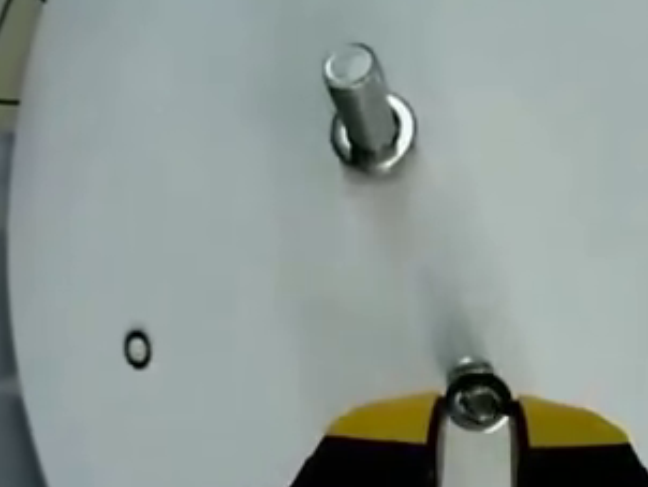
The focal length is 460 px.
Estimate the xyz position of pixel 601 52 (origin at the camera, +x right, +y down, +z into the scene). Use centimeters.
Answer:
(13.3, -9.5, 18.0)

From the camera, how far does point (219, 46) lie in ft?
0.773

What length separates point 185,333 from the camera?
20.5 cm

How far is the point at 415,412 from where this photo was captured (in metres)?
0.095

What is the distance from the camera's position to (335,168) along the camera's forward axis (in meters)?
0.201

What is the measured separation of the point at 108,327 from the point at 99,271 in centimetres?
2.9

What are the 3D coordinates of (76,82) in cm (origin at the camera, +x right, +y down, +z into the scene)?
(-17.7, -9.9, 26.5)

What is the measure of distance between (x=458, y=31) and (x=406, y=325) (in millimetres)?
143

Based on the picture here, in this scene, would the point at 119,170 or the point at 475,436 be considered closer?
the point at 475,436

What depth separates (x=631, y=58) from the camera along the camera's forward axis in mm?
175

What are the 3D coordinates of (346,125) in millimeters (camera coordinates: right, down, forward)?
(7, -43, 163)

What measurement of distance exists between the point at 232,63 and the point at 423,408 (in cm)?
20.1

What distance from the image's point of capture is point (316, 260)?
0.195 m

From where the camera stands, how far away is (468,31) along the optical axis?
0.200m

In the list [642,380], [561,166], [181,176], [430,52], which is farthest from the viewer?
[181,176]

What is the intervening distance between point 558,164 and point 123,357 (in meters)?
0.227

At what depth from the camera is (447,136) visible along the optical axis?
19.1cm

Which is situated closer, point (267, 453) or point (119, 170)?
point (267, 453)

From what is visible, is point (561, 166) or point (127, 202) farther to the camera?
point (127, 202)

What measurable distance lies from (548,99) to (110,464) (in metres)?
0.288

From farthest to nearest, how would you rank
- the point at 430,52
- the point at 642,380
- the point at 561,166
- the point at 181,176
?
the point at 181,176
the point at 430,52
the point at 561,166
the point at 642,380

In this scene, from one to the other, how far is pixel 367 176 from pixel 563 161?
0.283ft

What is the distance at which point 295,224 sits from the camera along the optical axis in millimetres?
201
